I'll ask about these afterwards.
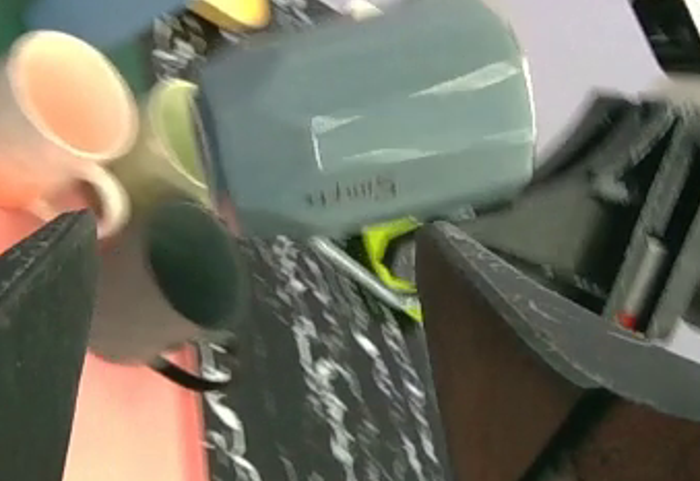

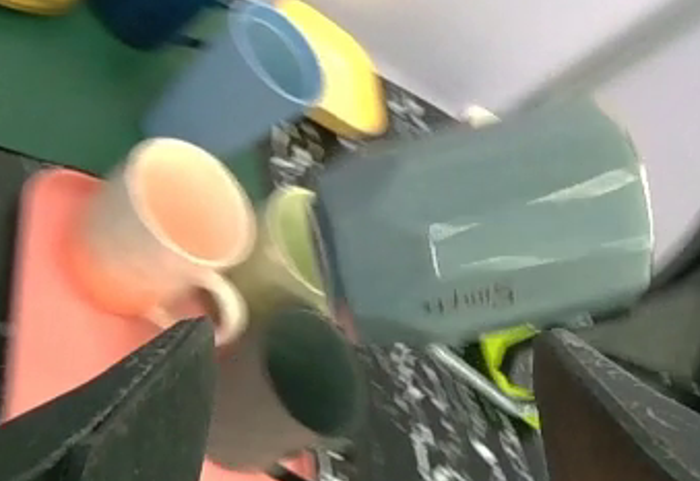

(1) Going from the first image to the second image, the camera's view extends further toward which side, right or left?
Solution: left
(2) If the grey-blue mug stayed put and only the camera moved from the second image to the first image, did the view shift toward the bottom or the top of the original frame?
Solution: the bottom
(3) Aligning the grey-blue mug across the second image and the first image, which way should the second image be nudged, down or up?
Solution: up
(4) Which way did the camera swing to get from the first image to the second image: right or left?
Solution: left
